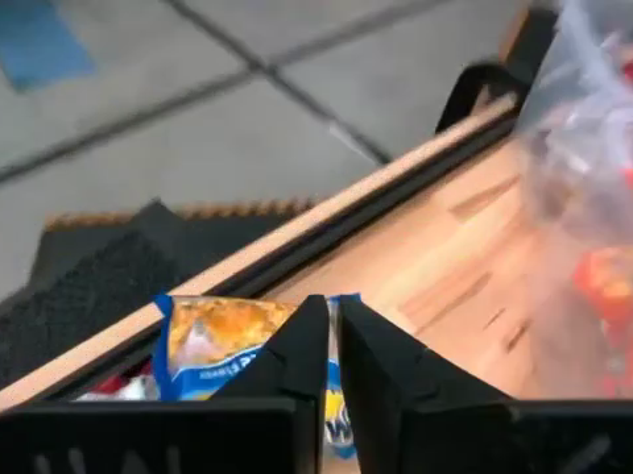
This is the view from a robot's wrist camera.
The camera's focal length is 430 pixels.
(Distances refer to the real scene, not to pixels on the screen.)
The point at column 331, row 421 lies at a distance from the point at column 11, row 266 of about 148.5 cm.
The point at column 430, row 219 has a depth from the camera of 42.7 cm.
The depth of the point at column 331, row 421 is 24.5 cm.
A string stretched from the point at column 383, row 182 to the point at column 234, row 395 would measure 38.2 cm.
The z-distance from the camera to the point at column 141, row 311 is 32.6 cm.
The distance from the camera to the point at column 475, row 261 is 40.0 cm.
